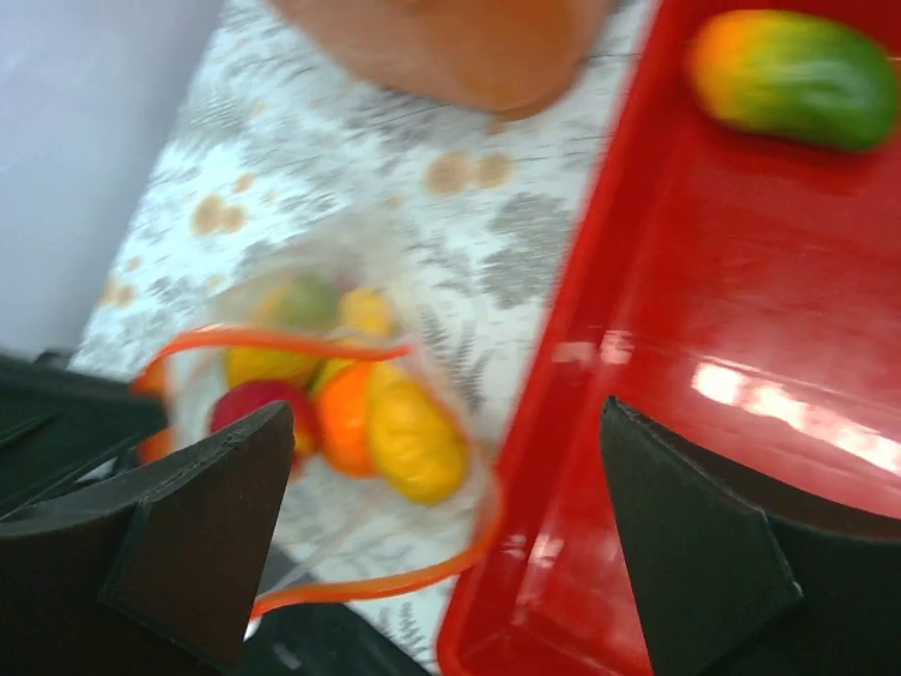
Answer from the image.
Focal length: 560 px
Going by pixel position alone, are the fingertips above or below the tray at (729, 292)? In the picture, the fingertips are below the tray at (729, 292).
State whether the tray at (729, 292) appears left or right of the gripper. Looks like right.
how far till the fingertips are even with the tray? Roughly 0.158 m.
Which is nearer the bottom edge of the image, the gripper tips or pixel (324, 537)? Pixel (324, 537) is nearer the bottom of the image than the gripper tips.
